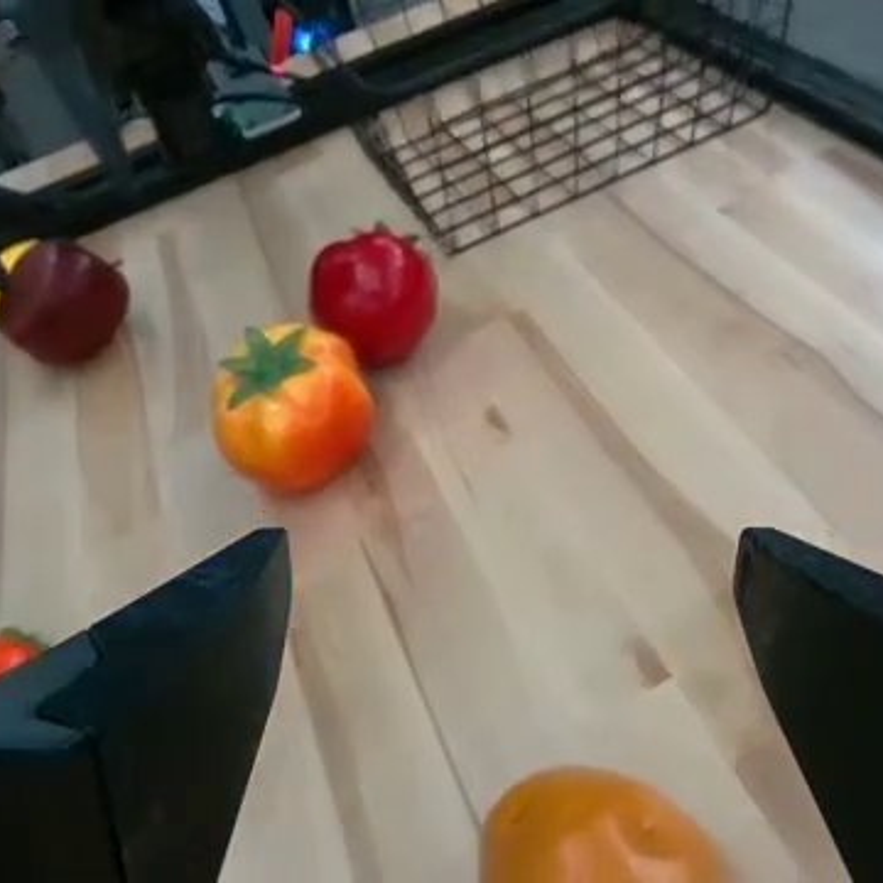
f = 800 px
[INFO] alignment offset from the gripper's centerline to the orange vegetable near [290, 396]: left: 85mm, down: 52mm
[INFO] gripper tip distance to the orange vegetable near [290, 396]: 261mm
